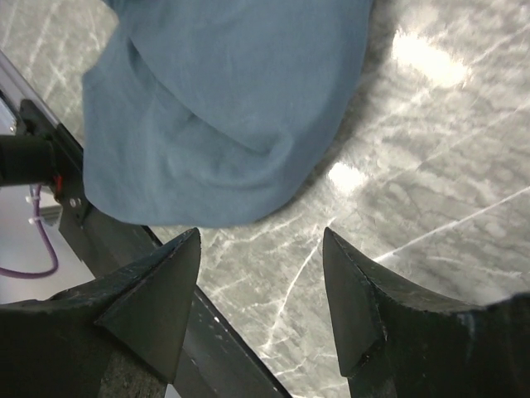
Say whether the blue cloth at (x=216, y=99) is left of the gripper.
yes
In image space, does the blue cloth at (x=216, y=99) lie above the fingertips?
Yes.
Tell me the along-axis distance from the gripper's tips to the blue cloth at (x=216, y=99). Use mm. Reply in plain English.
Along the gripper's pointing direction, the blue cloth at (x=216, y=99) lies ahead of the fingertips by 101 mm.
